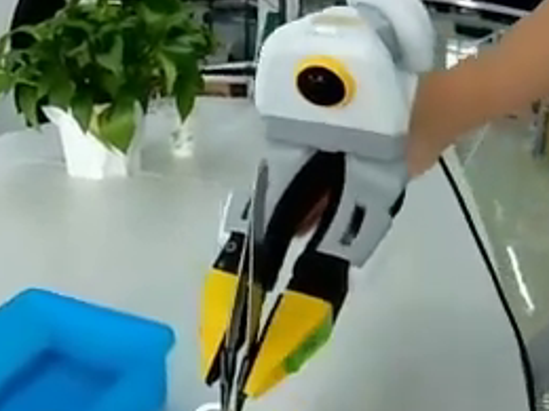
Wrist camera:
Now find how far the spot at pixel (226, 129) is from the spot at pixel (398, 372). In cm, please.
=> ~94.2 centimetres
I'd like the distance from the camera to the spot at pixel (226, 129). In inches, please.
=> Its depth is about 45.8 inches.
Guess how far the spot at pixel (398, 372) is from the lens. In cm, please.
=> The depth is 30.3 centimetres.
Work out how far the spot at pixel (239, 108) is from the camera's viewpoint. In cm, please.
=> Its depth is about 156.0 centimetres.
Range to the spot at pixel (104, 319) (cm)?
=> About 26.0 centimetres from the camera.
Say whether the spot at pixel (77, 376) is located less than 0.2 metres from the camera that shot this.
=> Nope.
